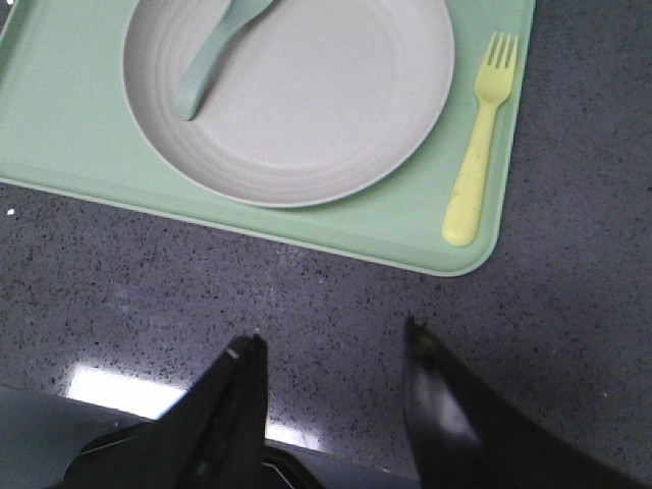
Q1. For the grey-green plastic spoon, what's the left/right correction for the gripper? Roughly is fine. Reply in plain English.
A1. The arm's lateral step to align the jaws with the grey-green plastic spoon is 9 cm left.

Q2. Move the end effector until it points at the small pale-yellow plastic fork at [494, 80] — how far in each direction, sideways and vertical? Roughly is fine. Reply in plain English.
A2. The planar move that aligns the end effector with the small pale-yellow plastic fork is 12 cm right and 5 cm up.

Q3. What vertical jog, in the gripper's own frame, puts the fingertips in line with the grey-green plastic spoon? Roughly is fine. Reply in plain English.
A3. In the wrist view, the vertical jog that puts the tool tip in line with the grey-green plastic spoon is 5 cm up.

